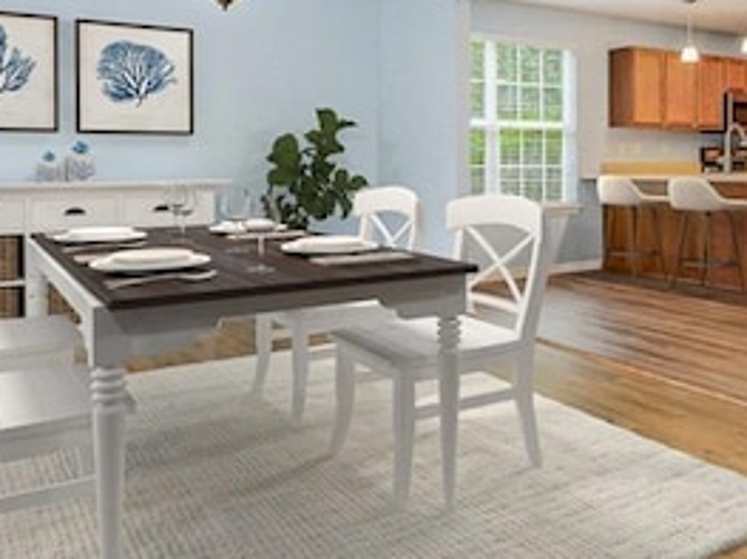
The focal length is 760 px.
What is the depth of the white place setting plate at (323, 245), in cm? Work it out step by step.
Edges: (280, 245), (378, 245)
Physical span ≈ 32.2 cm
Span in pixels = 378 − 280 = 98 px
Distance = focal length × physical span ÷ span in pixels = 760 × 32.2 ÷ 98 = 249.7 cm
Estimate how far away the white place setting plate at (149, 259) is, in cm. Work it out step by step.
Edges: (88, 265), (209, 255)
Physical span ≈ 33.5 cm
Span in pixels = √((209 − 88)² + (265 − 255)²) = 121 px
Distance = focal length × physical span ÷ span in pixels = 760 × 33.5 ÷ 121 = 210.4 cm
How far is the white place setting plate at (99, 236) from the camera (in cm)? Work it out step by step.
Edges: (52, 236), (146, 233)
Physical span ≈ 33.9 cm
Span in pixels = √((146 − 52)² + (236 − 233)²) = 94 px
Distance = focal length × physical span ÷ span in pixels = 760 × 33.9 ÷ 94 = 274.1 cm
